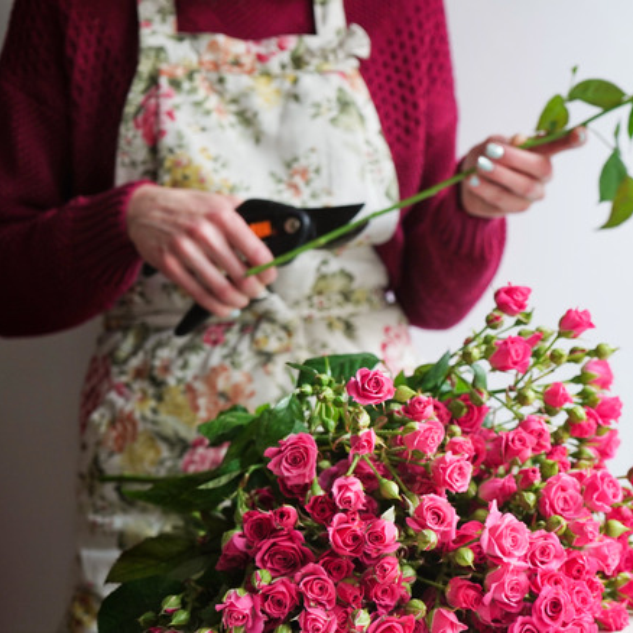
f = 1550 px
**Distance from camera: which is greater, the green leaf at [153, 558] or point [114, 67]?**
Point [114, 67]

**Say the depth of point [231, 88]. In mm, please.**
1439 millimetres

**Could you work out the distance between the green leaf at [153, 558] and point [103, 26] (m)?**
0.630 metres

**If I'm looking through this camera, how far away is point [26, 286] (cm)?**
138.5 centimetres

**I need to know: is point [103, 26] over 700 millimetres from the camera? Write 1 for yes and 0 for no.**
1

